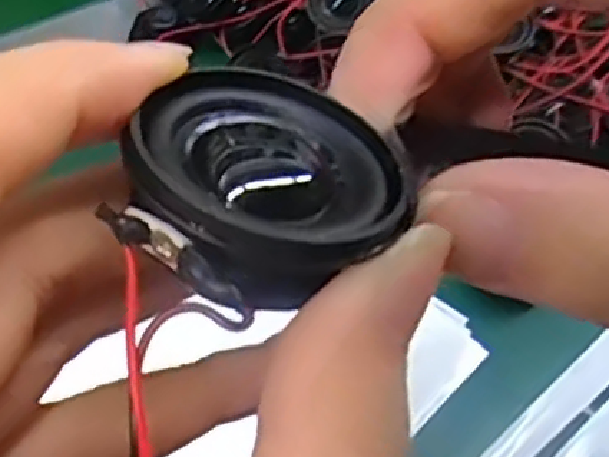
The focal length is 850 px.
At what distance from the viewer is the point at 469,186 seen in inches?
3.73

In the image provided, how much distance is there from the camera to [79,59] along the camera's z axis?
0.08 m

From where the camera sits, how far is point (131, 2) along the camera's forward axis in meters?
0.42

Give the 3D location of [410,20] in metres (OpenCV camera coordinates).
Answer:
(0.013, -0.025, 0.103)

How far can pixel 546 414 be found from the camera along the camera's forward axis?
315 millimetres

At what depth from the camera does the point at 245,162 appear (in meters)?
0.09

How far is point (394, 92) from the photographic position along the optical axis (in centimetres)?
10.3

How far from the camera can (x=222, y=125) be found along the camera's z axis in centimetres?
9.7

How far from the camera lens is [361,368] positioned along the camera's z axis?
84 millimetres

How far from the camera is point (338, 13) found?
38.3 centimetres
